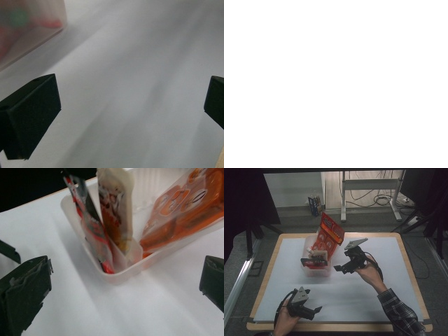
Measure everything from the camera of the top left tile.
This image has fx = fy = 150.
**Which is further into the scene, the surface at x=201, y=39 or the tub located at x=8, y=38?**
surface at x=201, y=39

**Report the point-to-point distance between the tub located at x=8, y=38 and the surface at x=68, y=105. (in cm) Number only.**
9.0

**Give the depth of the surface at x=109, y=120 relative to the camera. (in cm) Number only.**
13.7

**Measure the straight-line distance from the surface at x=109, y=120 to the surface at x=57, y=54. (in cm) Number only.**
10.3

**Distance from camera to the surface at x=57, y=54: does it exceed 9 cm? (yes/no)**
Yes

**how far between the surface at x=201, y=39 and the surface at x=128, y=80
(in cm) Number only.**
11.6

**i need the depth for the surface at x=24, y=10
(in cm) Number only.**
15.1

